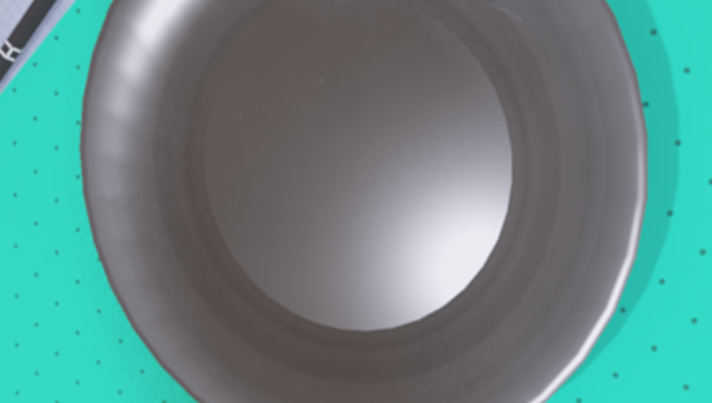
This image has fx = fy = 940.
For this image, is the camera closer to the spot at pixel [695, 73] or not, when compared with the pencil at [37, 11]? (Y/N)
Y

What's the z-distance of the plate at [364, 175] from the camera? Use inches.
11.8in

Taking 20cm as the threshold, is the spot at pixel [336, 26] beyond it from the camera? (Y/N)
Y

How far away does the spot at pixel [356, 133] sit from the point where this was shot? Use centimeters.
29.8cm

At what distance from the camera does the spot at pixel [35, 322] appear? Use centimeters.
36.6cm

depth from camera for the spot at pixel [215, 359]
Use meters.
0.317m

